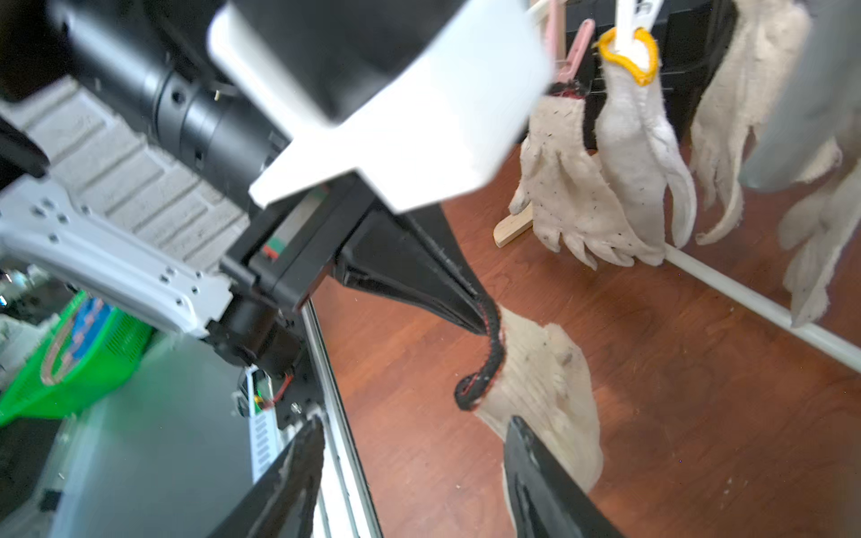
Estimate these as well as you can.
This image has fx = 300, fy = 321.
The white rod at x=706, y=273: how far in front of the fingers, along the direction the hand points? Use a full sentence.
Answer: The approach-axis offset between the TCP and the white rod at x=706, y=273 is 194 mm.
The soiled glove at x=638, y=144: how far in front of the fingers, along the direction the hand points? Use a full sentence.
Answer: The approach-axis offset between the TCP and the soiled glove at x=638, y=144 is 202 mm.
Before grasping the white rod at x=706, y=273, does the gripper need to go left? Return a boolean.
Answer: false
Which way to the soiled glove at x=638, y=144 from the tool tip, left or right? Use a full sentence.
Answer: For alignment with the soiled glove at x=638, y=144, the direction of travel is right.
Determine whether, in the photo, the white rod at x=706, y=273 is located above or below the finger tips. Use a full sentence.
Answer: In the photo, the white rod at x=706, y=273 is above the finger tips.
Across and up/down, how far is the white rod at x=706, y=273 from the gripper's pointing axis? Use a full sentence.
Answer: The sideways and vertical offset from the gripper's axis to the white rod at x=706, y=273 is 278 mm to the right and 49 mm down.
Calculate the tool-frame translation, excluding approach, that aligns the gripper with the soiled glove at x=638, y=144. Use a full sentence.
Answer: The in-plane displacement from the gripper axis to the soiled glove at x=638, y=144 amounts to 182 mm to the right and 59 mm up.
